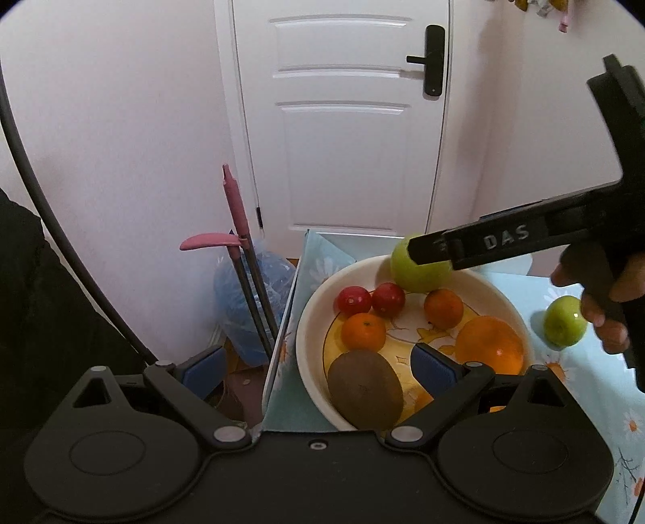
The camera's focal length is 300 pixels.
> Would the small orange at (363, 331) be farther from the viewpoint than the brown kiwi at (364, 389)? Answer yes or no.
yes
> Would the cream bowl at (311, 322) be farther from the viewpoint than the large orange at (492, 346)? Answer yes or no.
yes
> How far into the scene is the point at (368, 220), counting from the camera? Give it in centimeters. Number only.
130.6
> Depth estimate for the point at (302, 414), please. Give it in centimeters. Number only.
21.0
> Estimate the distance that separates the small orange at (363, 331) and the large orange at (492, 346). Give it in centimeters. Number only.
10.1
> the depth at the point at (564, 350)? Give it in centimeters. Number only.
23.4
